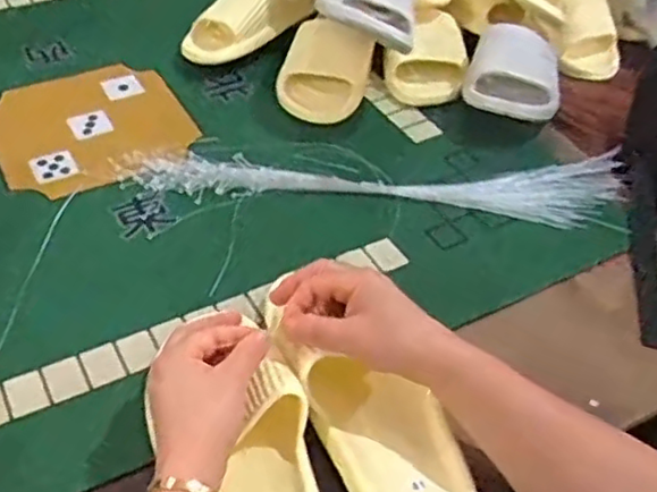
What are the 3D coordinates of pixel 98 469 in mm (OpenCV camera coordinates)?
(-167, 162, 534)

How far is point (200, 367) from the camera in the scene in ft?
1.624

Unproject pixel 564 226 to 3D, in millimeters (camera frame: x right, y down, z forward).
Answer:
(235, -20, 754)

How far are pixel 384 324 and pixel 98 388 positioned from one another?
0.789 ft

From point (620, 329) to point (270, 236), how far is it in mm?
332

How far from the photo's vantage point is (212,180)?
0.763m

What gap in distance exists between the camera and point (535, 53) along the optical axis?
2.831ft

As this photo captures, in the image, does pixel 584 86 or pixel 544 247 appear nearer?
pixel 544 247

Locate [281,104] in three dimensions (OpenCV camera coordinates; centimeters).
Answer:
(-5.6, -17.0, 89.4)

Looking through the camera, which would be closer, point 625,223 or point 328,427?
point 328,427

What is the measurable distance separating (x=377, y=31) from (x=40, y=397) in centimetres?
47.6

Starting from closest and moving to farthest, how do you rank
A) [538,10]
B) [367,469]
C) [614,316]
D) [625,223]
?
[367,469] → [614,316] → [625,223] → [538,10]

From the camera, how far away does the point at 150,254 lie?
703 millimetres

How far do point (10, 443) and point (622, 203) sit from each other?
0.622 meters

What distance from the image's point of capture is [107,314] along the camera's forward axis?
658 millimetres

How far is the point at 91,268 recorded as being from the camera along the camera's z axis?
684 millimetres

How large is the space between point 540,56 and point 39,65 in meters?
0.618

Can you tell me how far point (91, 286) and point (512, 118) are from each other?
480mm

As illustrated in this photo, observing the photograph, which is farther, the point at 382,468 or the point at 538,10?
the point at 538,10

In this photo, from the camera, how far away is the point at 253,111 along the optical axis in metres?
0.864

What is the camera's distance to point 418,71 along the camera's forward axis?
891 mm

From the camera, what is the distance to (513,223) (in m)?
0.752

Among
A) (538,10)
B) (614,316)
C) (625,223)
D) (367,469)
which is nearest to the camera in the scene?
(367,469)
